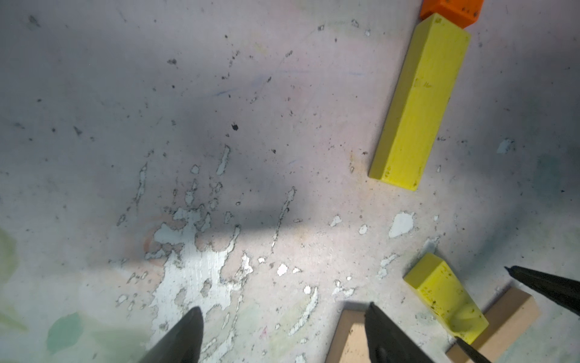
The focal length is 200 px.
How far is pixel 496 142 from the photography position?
154 millimetres

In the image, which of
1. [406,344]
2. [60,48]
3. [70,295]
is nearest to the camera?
[406,344]

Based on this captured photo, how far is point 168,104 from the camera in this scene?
10.5cm

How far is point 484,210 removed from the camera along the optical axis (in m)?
0.166

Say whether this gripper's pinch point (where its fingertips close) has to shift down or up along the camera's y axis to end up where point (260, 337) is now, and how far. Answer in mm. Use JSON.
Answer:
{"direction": "down", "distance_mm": 45}

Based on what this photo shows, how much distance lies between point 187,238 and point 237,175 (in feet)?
0.150

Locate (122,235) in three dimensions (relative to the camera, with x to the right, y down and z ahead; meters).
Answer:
(-0.090, 0.022, 0.113)

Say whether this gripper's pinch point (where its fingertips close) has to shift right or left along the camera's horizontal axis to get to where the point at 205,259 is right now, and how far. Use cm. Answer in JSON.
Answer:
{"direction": "left", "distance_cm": 4.9}

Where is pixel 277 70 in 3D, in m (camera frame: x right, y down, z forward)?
(-0.004, -0.063, 0.112)

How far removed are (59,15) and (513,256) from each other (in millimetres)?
347

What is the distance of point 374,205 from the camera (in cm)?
14.2

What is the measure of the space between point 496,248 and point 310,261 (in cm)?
17.3

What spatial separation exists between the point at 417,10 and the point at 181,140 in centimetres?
15.5

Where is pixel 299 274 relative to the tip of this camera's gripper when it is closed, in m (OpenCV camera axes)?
(0.010, 0.003, 0.046)

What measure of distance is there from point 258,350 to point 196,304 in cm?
5.7

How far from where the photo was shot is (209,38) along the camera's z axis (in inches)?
4.04

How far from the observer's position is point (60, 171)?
10.1cm

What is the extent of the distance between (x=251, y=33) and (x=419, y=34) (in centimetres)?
9.6

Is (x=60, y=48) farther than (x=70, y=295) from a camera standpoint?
No

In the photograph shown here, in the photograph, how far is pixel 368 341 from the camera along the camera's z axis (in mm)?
87

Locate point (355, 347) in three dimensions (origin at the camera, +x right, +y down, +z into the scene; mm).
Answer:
(53, 107, 151)

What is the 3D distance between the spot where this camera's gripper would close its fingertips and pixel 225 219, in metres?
0.057

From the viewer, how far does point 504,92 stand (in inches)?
5.71

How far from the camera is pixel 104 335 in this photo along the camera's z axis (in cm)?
12.2

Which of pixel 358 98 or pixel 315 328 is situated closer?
pixel 358 98

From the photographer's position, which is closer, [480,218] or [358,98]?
[358,98]

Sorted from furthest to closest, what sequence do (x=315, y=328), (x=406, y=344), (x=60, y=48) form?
1. (x=315, y=328)
2. (x=60, y=48)
3. (x=406, y=344)
